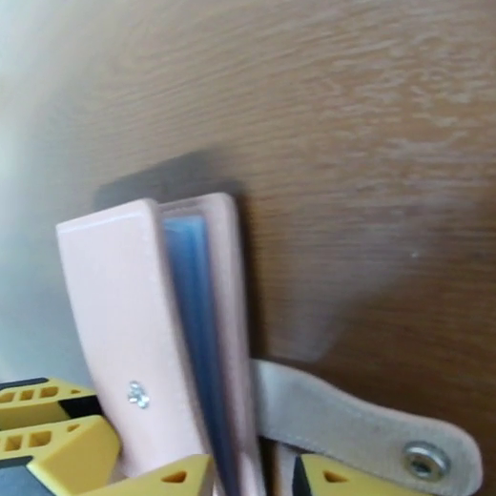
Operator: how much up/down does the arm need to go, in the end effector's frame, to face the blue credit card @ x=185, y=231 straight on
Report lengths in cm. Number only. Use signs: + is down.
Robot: -4.7
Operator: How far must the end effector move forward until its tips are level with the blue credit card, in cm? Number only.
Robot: 3.1
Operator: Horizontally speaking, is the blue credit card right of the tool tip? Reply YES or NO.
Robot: NO
